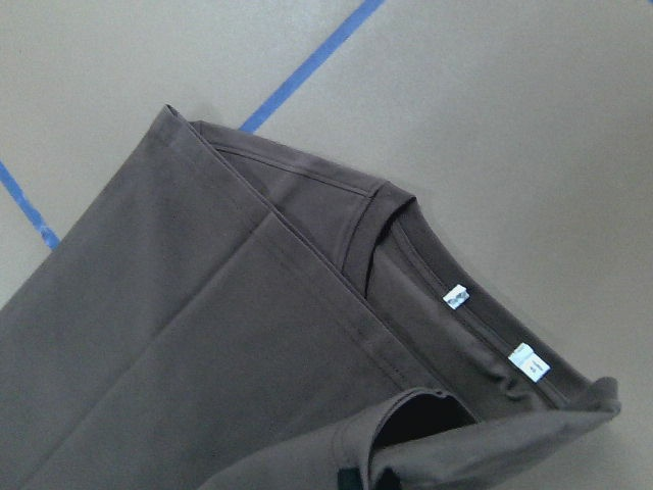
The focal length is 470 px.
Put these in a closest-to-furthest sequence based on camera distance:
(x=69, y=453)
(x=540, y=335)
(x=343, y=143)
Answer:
(x=540, y=335), (x=343, y=143), (x=69, y=453)

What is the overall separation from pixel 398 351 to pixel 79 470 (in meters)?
0.246

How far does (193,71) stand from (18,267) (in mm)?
197

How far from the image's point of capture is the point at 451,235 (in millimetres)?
289

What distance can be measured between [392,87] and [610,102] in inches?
5.05

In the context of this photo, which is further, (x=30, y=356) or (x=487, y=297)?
(x=30, y=356)

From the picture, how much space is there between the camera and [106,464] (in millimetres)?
332

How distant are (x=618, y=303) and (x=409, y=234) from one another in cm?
12.5

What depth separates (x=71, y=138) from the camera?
0.351 meters

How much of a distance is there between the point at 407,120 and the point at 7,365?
0.340 metres

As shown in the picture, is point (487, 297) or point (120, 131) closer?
point (487, 297)

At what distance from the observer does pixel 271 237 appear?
30.8cm

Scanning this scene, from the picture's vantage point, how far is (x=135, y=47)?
0.344 meters

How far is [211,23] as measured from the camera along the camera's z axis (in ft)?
1.094

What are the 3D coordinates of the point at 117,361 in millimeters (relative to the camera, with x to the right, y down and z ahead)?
(-148, 84, 333)

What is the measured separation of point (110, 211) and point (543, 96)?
0.298 m

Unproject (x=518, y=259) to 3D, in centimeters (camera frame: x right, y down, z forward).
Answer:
(11.4, 1.0, 28.1)

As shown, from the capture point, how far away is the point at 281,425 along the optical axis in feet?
1.008

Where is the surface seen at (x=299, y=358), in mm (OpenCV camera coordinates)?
(-18, 75, 306)

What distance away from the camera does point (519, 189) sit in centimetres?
28.3

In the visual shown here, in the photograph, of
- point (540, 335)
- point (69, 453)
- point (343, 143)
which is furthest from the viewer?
point (69, 453)

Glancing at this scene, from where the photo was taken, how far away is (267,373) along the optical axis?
31.1cm
